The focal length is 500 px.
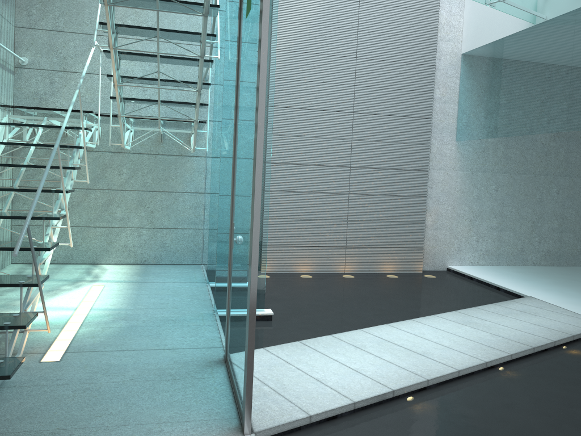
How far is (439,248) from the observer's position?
6.33 metres

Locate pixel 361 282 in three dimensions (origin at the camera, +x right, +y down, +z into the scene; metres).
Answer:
(0.76, 0.88, 5.43)

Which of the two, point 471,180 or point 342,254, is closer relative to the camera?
point 342,254

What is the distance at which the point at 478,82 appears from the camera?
5853 millimetres

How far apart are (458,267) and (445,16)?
310 cm

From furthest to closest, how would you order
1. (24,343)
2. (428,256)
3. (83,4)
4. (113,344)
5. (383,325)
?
(428,256)
(83,4)
(383,325)
(113,344)
(24,343)

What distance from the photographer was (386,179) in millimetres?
5918

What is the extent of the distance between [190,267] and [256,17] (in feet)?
12.5

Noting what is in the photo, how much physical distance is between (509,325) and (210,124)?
126 inches

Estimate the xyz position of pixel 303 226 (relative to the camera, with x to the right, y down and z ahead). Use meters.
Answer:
(0.15, 0.29, 5.72)

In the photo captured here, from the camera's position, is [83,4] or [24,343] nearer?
[24,343]

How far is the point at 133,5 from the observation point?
3.58 metres

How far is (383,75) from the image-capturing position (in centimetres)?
582

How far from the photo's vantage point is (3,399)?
229cm

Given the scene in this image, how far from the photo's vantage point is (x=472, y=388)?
9.20 feet

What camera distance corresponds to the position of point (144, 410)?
7.38 ft

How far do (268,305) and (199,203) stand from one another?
177cm

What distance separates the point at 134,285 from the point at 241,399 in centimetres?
261

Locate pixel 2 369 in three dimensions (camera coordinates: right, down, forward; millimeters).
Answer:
(-1349, 790, 2356)

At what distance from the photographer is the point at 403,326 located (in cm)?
369

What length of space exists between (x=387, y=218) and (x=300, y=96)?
5.74 ft

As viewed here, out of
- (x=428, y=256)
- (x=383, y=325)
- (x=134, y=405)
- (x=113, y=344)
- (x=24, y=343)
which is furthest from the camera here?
(x=428, y=256)

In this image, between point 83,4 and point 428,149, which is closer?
point 83,4
